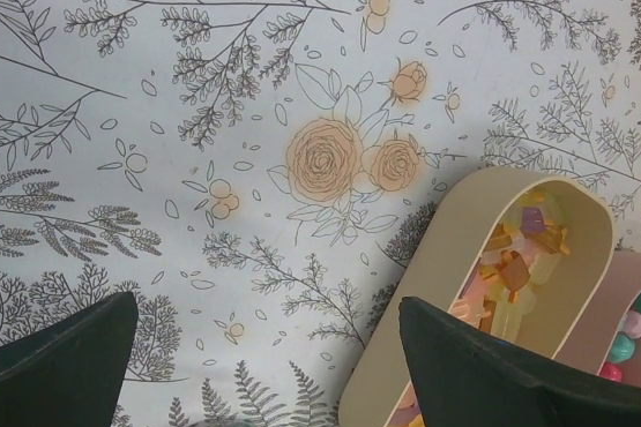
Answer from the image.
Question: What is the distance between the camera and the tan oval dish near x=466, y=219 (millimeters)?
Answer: 217

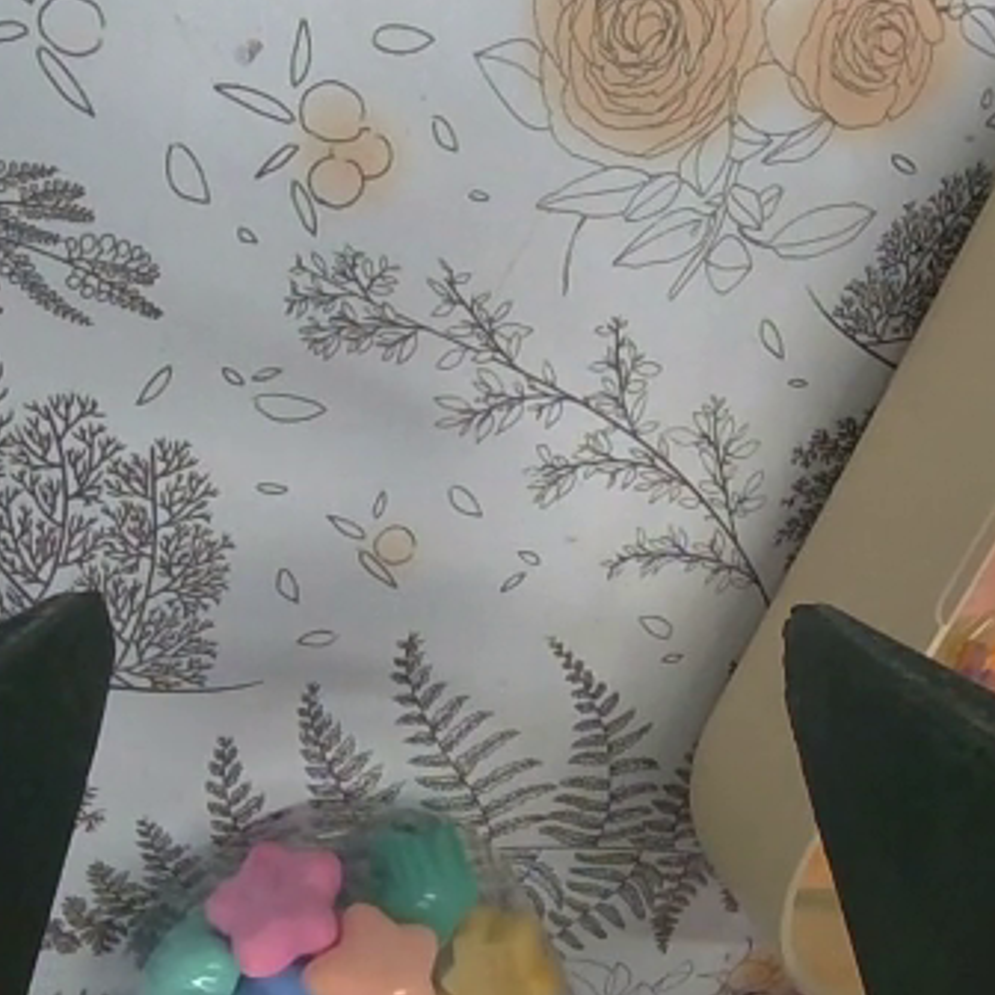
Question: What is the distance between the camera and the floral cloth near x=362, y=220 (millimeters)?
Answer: 175

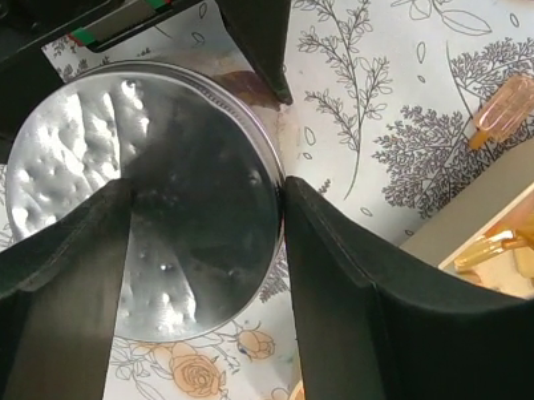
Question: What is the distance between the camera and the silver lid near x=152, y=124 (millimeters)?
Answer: 141

